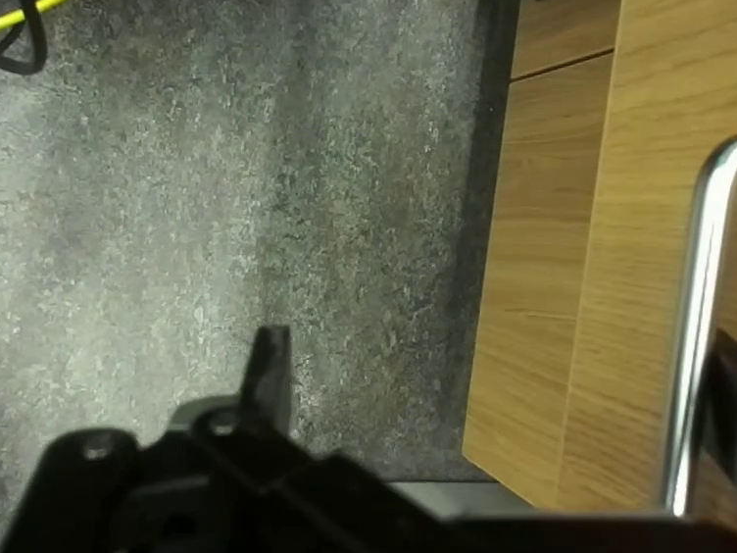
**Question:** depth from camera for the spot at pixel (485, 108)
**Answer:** Around 93.1 cm

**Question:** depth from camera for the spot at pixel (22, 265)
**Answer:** Around 79.1 cm

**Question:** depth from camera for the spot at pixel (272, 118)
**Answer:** Around 84.7 cm

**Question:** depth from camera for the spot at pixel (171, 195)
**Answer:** Around 82.3 cm

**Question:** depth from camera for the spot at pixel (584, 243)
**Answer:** Around 66.3 cm

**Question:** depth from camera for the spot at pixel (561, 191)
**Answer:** Around 70.6 cm

